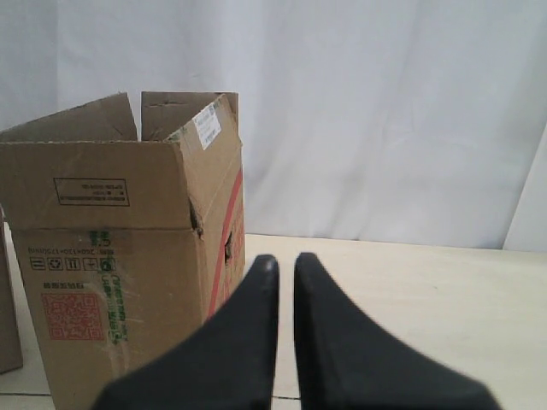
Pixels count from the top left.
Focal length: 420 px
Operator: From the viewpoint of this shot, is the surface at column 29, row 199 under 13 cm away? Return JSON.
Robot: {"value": false}
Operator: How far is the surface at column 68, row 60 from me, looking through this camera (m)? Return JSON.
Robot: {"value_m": 0.648}
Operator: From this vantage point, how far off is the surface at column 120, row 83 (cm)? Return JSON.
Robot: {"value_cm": 64.8}
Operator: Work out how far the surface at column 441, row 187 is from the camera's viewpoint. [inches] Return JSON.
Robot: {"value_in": 26.0}
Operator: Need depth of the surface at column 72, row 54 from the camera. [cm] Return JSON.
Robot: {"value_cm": 64.4}
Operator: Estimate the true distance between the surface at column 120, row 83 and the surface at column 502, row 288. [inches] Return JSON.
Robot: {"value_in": 24.4}
